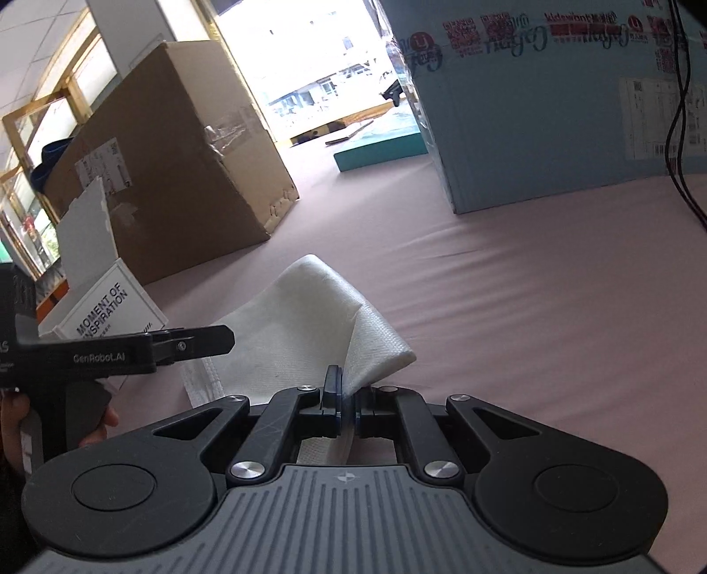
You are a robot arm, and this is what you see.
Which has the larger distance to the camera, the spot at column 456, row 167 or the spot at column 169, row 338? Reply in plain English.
Between the spot at column 456, row 167 and the spot at column 169, row 338, the greater distance from the camera belongs to the spot at column 456, row 167.
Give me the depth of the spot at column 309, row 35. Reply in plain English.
From the viewpoint of this photo, the spot at column 309, row 35 is 265.1 centimeters away.
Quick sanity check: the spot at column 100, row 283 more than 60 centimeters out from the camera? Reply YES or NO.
NO
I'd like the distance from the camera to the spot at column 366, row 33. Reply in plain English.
Along the camera's viewing axis, the spot at column 366, row 33 is 259.7 centimeters out.
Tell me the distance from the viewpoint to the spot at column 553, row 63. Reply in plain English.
From the viewpoint of this photo, the spot at column 553, row 63 is 16.5 centimeters away.
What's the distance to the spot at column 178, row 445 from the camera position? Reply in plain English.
Seen from the camera, the spot at column 178, row 445 lies at a depth of 6.0 centimeters.
